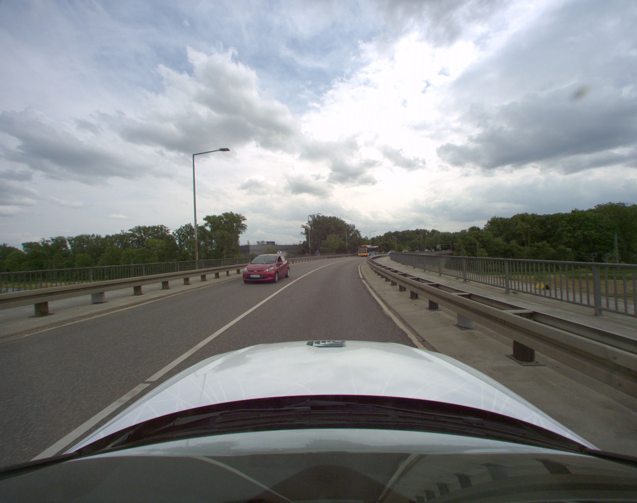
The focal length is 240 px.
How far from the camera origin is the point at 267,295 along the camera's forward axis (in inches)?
317

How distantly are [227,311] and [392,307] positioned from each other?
422cm

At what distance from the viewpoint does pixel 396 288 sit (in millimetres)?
8592

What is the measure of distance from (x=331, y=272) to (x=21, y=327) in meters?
13.7

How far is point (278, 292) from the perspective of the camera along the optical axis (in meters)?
8.78

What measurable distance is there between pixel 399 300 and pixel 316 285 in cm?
462

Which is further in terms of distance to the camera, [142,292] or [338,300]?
[142,292]

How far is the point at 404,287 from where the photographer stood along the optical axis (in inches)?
324

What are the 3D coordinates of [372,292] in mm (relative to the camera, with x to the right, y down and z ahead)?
(1751, 1479, 8389)

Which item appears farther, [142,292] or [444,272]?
[444,272]

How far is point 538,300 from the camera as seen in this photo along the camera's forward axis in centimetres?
579

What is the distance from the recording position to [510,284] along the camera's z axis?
6909 millimetres

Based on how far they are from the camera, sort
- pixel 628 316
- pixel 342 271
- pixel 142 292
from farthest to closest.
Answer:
pixel 342 271 → pixel 142 292 → pixel 628 316

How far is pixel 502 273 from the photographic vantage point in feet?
23.4

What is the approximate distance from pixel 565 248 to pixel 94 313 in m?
113

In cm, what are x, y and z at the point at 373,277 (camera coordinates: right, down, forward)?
(268, 143, 1260)

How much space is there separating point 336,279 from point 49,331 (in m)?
10.1

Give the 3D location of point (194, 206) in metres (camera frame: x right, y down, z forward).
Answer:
(-8.94, -2.96, 16.57)

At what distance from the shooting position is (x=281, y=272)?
41.5 feet

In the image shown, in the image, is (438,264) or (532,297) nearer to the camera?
(532,297)

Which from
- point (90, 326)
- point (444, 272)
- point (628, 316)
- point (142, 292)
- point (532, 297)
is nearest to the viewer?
point (628, 316)

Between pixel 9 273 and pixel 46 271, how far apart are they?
0.99m

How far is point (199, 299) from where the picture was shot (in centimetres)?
758
